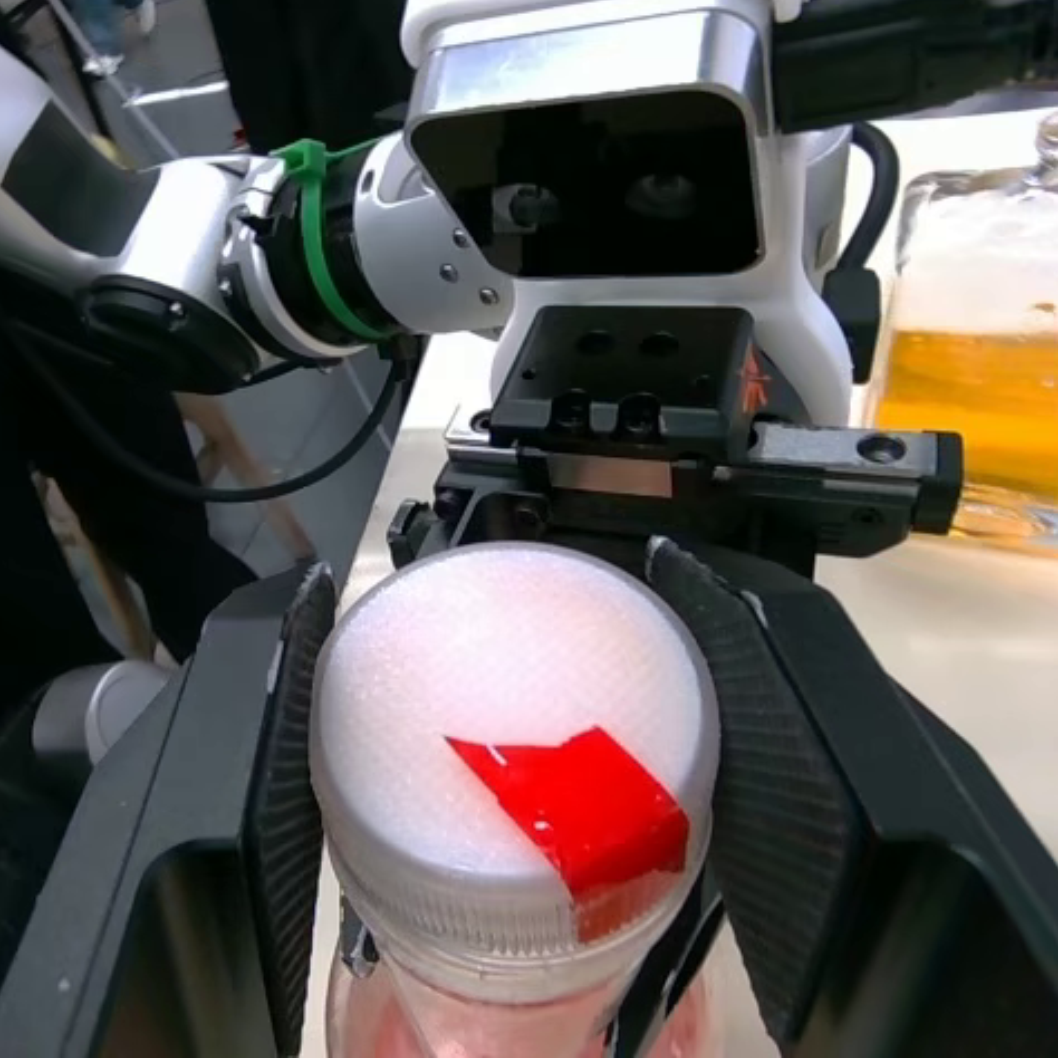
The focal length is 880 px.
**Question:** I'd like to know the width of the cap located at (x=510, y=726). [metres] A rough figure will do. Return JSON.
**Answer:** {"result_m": 0.03}

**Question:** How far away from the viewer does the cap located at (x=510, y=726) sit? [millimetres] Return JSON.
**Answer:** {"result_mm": 76}

